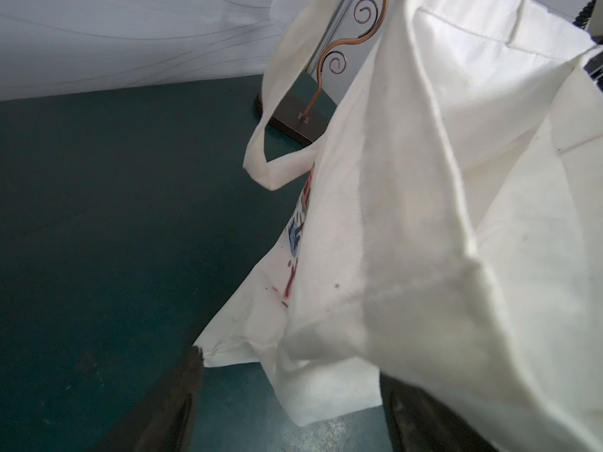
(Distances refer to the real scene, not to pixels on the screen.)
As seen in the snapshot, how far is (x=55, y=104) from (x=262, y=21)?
37.5 cm

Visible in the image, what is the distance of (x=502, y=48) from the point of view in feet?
0.47

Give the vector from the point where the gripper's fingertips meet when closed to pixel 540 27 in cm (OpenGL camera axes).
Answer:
(13.9, 15.5, -5.0)

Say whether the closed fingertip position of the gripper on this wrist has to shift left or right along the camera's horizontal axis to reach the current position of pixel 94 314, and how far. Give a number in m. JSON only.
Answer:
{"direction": "left", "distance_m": 0.193}

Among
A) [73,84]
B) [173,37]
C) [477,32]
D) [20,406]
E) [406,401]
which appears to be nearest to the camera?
[406,401]

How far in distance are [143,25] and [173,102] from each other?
99mm

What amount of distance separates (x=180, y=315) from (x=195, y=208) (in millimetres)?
132

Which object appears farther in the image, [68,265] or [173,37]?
[173,37]

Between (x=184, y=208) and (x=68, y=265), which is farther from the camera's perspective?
(x=184, y=208)

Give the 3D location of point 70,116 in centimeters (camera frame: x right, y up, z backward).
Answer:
(-29.2, 12.9, -30.7)

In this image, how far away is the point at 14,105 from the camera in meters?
0.28

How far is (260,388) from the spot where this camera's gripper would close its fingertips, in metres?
0.22

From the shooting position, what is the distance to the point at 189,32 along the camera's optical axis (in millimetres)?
390

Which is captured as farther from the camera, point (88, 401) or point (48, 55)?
point (48, 55)

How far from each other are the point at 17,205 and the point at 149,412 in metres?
0.31

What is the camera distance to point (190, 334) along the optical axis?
0.881 feet

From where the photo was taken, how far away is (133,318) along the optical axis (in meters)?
0.25

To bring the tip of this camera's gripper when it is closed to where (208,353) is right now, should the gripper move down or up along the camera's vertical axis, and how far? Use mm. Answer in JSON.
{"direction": "down", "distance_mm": 76}

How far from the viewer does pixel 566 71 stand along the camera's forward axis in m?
0.17

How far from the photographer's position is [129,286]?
26.0 centimetres

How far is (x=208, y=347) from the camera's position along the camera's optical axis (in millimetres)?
264

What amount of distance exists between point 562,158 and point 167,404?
25.7cm

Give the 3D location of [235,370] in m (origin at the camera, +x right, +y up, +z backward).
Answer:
(-0.072, -0.146, -0.275)

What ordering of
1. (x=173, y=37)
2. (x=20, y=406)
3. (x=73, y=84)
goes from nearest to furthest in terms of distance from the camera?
(x=20, y=406) → (x=73, y=84) → (x=173, y=37)

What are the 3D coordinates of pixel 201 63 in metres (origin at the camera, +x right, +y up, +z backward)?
(-0.183, 0.279, -0.451)

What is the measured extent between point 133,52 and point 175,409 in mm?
442

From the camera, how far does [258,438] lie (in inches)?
10.16
